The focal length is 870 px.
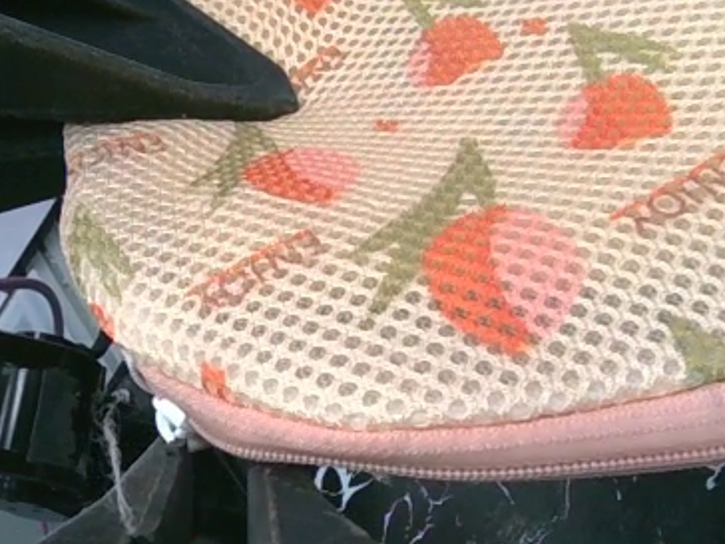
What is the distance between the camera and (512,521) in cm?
34.6

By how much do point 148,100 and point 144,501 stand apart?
0.096 metres

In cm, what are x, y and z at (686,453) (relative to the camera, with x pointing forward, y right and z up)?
(11.8, 4.2, -2.4)

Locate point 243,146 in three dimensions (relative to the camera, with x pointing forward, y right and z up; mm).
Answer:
(172, -24, 25)

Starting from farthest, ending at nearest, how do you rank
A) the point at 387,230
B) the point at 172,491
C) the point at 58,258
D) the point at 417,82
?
the point at 58,258, the point at 417,82, the point at 387,230, the point at 172,491

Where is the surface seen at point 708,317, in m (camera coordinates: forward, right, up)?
(0.120, 0.045, -0.006)

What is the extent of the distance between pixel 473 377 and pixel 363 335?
0.016 m

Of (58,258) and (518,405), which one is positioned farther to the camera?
(58,258)

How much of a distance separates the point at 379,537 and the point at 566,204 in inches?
10.98

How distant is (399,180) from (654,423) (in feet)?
0.192

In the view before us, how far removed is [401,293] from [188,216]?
0.138 feet

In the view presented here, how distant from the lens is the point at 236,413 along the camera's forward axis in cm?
12.2

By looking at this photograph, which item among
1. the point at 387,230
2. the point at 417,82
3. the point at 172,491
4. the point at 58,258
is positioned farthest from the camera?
the point at 58,258

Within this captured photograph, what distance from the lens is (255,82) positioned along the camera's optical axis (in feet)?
0.625

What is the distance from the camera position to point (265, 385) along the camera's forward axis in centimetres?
12.0

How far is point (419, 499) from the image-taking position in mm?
377

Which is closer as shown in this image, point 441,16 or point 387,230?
point 387,230

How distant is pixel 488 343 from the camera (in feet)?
0.392

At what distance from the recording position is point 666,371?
0.116 metres

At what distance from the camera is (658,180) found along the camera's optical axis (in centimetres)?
13.7

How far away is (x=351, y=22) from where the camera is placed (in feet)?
0.673

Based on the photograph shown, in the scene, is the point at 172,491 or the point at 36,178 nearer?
the point at 172,491

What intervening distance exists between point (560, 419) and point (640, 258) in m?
0.027
